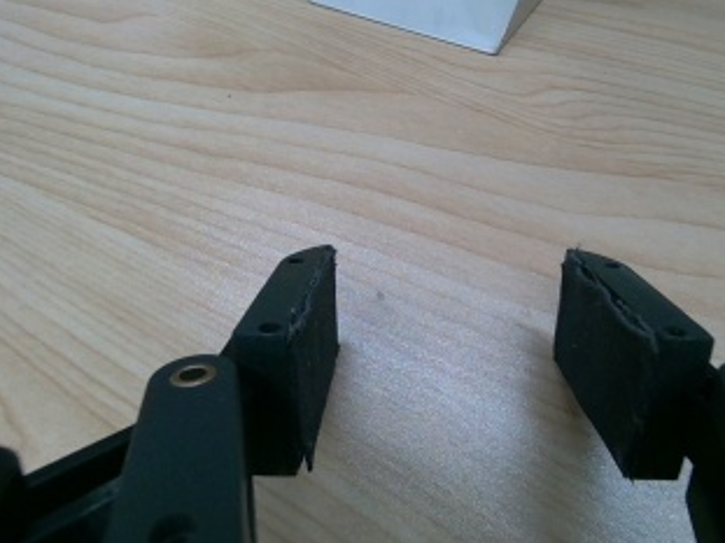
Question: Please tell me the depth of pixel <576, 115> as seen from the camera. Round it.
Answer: 15 cm

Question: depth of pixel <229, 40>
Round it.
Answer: 18 cm

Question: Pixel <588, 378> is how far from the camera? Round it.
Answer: 8 cm

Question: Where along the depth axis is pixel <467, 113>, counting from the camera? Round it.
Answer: 15 cm

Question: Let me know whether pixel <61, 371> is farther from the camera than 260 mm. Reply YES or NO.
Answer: NO

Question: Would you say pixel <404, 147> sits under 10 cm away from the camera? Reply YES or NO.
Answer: NO

